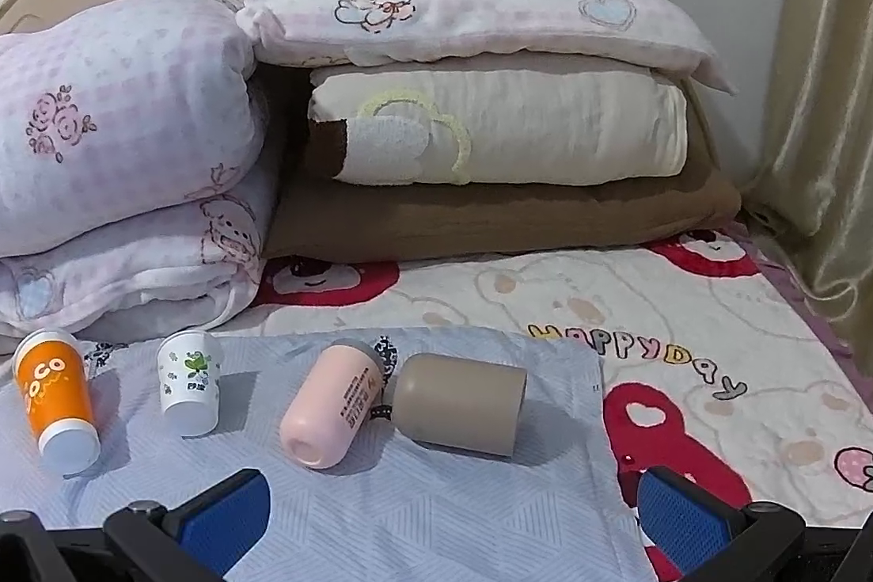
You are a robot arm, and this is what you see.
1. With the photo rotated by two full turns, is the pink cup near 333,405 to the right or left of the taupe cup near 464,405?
Left
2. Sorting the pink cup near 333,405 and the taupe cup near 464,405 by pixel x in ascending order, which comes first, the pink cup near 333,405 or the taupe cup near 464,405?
The pink cup
